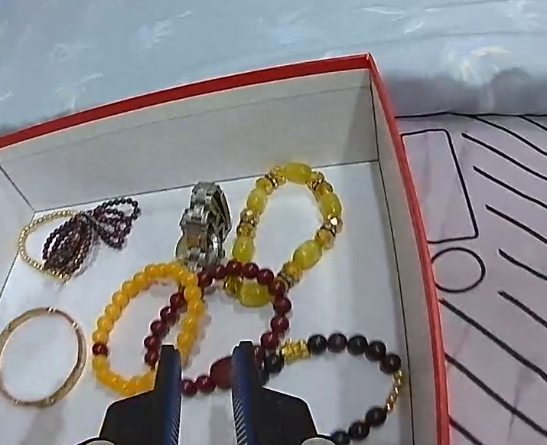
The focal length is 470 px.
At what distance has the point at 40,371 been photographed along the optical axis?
204mm

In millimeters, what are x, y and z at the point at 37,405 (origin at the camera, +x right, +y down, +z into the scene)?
(-109, 86, 191)

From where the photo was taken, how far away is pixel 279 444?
8.2 centimetres

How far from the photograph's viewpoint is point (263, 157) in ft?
0.82

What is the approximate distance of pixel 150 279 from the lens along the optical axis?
8.76 inches

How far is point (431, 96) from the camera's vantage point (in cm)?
24.7

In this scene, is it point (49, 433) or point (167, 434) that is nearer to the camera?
point (167, 434)

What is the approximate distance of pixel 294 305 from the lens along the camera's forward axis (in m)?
0.20

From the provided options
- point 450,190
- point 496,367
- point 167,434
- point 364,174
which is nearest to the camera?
point 167,434

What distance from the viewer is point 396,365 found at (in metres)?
0.17

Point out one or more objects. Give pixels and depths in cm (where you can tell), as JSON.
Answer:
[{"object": "dark red bead bracelet", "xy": [248, 312]}, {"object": "silver metal watch", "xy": [206, 220], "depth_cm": 21.4}, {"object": "yellow bead bracelet", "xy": [290, 227]}]

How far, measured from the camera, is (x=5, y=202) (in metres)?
0.26

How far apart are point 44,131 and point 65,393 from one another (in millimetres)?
143

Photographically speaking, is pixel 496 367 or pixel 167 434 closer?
pixel 167 434

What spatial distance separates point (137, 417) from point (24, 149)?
0.709 feet

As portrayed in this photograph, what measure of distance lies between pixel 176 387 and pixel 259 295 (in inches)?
4.20

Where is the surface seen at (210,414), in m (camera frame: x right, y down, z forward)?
(-0.024, 0.076, 0.177)

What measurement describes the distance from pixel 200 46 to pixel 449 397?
0.26 m
